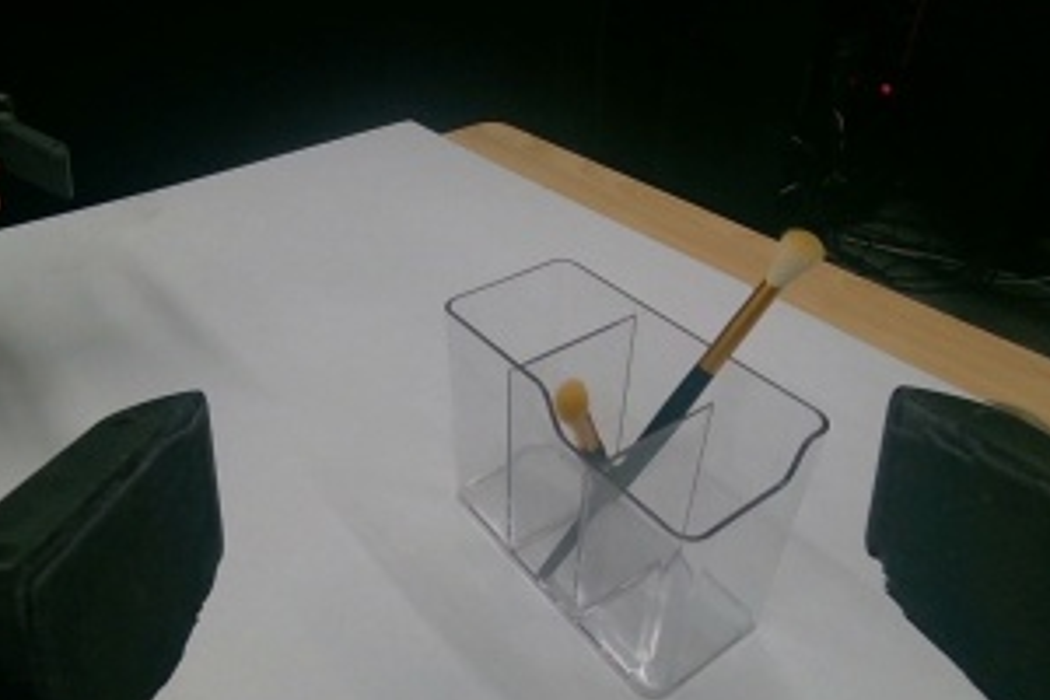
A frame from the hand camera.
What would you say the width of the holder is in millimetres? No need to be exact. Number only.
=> 134
